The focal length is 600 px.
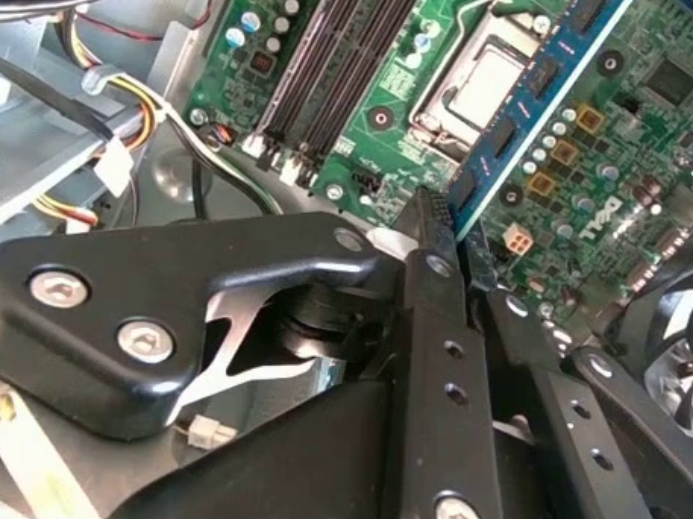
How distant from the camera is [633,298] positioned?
25.9 centimetres

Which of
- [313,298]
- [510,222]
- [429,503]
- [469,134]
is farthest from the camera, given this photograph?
[510,222]

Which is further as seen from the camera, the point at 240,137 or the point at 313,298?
the point at 240,137

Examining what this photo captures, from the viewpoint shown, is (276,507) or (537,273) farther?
(537,273)

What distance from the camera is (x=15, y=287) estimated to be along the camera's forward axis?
7.5cm

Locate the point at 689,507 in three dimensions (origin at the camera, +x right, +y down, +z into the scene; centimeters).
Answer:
(5.5, 4.0, 9.2)

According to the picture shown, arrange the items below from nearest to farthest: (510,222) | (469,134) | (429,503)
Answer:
(429,503)
(469,134)
(510,222)

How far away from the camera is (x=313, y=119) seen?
27.9 cm

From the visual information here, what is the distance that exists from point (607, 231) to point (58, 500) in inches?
11.23

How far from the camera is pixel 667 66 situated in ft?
0.845

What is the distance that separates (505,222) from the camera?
30.0 centimetres

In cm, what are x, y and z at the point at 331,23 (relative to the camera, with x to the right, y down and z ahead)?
(-0.6, -9.9, 25.6)

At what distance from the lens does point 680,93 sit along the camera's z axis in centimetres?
26.2

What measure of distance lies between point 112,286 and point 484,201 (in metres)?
0.097

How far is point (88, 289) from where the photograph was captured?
0.262 ft

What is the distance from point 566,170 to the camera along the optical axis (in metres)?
0.284

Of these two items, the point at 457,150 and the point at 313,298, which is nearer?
the point at 313,298

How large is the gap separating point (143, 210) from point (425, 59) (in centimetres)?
16.5

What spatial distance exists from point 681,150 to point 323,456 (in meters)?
0.270

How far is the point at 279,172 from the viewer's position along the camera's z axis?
0.943 ft

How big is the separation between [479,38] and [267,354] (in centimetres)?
19.7

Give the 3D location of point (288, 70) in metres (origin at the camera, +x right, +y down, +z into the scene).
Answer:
(-0.024, -0.078, 0.253)
